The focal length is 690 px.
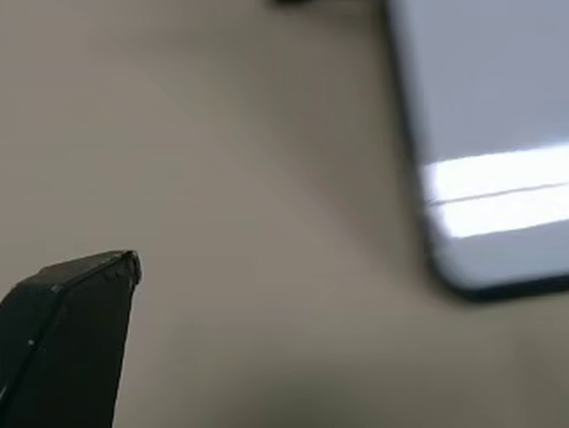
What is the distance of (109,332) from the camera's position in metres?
0.091

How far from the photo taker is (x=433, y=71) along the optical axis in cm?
15.8

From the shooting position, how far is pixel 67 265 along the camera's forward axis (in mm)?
97

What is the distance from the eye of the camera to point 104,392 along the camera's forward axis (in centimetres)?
8.7

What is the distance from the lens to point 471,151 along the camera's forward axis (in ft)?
0.499

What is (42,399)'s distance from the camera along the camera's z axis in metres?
0.068

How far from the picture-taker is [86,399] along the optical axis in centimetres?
7.9

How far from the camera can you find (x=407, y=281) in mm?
148

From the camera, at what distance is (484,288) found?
14.0 cm
